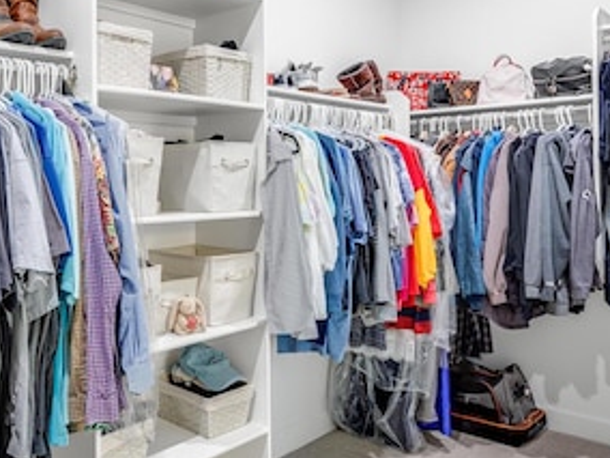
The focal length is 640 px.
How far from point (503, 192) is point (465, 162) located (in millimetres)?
271

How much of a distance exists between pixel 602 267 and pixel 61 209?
246 cm

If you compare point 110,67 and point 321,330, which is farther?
point 321,330

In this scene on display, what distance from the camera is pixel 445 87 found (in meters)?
3.57

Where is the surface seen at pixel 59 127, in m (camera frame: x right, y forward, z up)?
(-0.63, 1.55, 0.26)

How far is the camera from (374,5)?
3810 millimetres

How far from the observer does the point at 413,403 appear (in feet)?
10.7

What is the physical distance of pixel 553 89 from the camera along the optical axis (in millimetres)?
3292

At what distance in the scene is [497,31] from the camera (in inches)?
147

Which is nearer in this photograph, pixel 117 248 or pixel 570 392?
pixel 117 248

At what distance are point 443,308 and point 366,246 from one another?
66 centimetres

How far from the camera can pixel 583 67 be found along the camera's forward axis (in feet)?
10.6

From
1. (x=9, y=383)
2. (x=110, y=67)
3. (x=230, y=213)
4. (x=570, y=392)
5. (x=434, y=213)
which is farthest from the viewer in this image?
(x=570, y=392)

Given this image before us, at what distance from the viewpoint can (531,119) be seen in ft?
11.4

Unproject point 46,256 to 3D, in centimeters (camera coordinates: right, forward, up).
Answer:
(-60, 140, -6)

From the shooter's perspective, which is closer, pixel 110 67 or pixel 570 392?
pixel 110 67

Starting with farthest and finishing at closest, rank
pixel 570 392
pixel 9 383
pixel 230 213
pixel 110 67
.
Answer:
pixel 570 392, pixel 230 213, pixel 110 67, pixel 9 383

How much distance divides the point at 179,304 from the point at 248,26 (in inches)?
42.4

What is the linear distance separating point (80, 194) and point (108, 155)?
0.51 ft

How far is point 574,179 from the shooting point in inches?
120

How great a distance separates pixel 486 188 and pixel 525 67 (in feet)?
2.92

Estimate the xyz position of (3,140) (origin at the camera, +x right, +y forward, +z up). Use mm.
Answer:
(-723, 1429, 211)

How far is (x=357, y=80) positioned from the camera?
3.27 m
